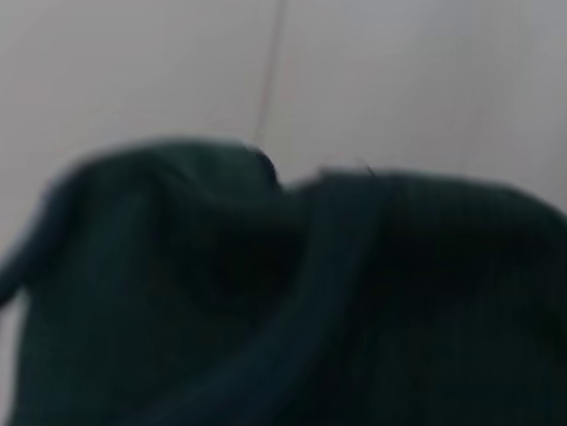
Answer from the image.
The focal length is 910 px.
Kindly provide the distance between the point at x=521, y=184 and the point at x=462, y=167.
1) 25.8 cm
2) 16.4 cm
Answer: 2
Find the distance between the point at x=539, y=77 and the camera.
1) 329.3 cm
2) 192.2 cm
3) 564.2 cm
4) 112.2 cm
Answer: 4
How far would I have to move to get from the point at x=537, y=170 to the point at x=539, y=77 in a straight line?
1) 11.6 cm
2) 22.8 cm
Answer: 1
